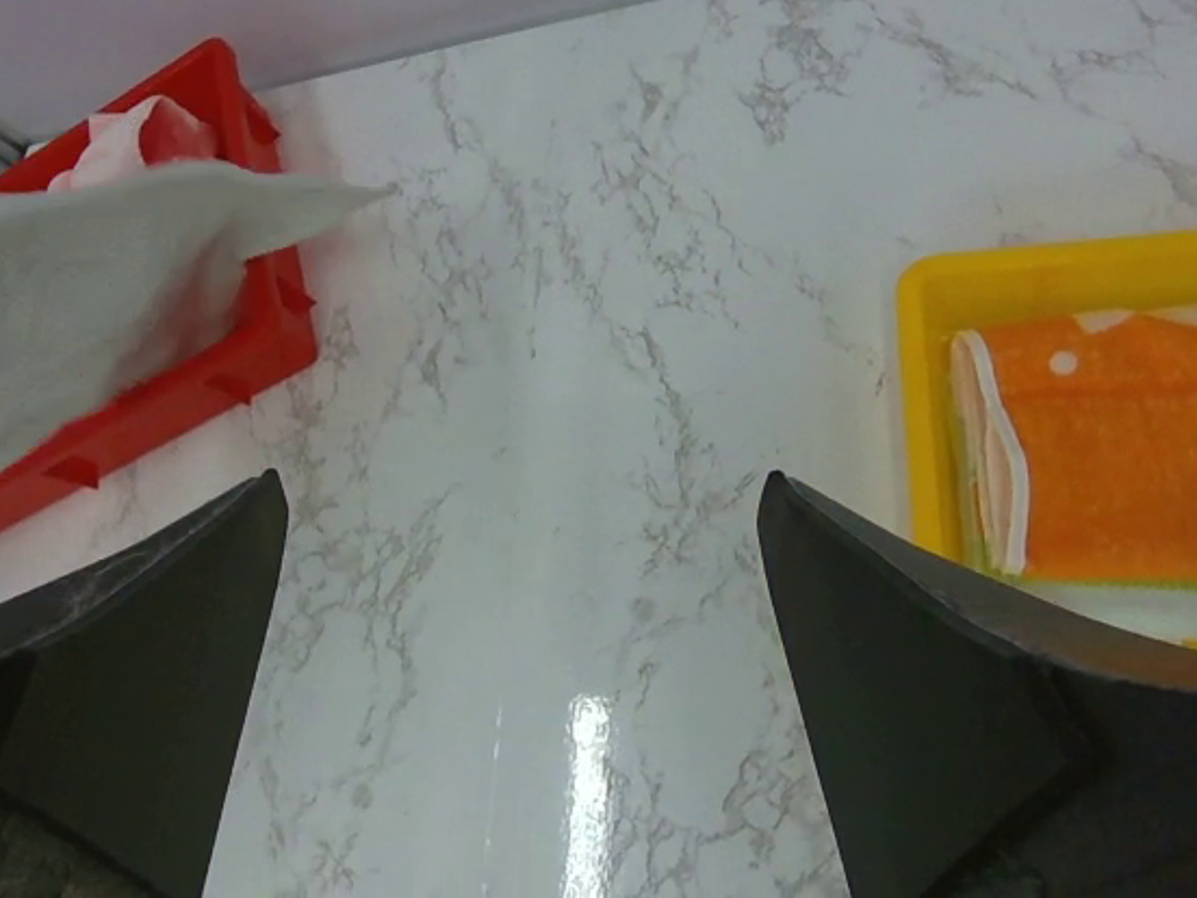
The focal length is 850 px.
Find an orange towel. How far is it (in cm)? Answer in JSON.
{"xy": [1089, 415], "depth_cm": 36.3}
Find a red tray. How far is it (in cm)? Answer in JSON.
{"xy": [269, 343], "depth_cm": 53.7}
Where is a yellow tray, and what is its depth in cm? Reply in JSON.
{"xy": [950, 291], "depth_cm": 39.8}
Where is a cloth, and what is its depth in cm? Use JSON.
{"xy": [1, 313], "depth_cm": 36.4}
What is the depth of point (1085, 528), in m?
0.35
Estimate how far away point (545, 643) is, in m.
0.47
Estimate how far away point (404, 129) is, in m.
0.65
